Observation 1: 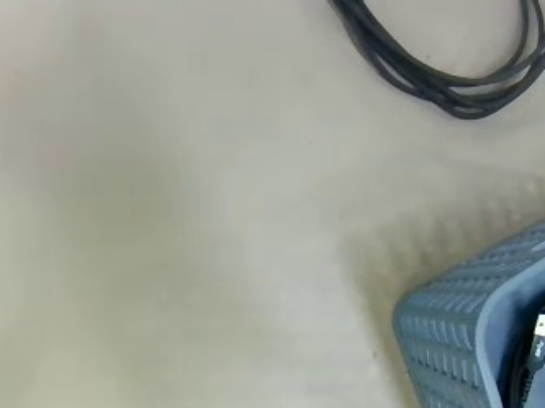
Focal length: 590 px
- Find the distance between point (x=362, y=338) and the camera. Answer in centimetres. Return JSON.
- {"estimate_cm": 34.1}
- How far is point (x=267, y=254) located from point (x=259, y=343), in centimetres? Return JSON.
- {"estimate_cm": 5.1}
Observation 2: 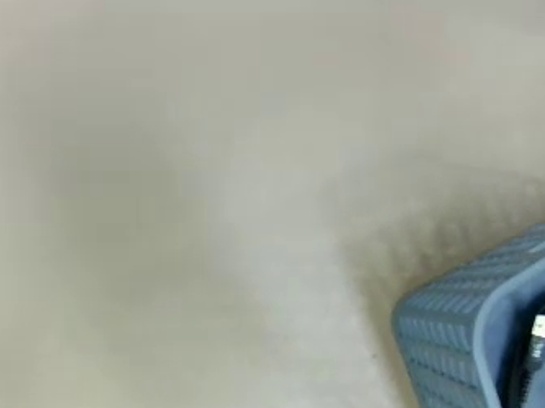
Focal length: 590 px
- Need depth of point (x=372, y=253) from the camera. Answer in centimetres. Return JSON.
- {"estimate_cm": 34.9}
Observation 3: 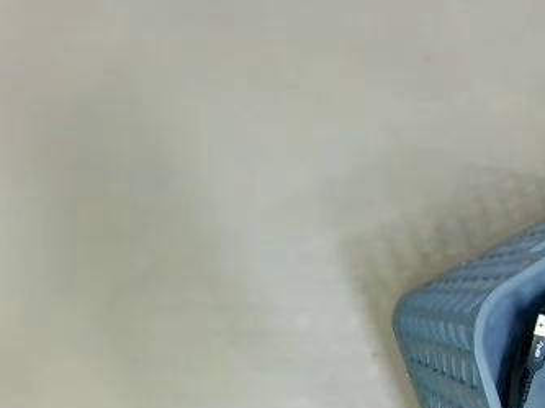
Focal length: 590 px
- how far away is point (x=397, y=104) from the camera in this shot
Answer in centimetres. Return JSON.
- {"estimate_cm": 36.1}
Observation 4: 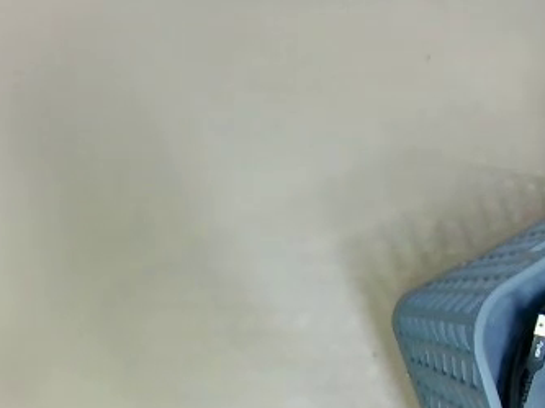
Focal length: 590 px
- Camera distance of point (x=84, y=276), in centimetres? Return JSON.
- {"estimate_cm": 32.1}
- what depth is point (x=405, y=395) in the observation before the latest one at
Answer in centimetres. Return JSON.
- {"estimate_cm": 34.4}
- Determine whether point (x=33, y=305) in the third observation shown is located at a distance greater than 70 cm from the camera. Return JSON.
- {"estimate": false}
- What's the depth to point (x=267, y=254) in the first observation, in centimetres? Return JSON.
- {"estimate_cm": 33.7}
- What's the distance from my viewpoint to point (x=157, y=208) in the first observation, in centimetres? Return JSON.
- {"estimate_cm": 33.0}
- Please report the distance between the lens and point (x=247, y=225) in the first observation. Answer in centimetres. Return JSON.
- {"estimate_cm": 33.7}
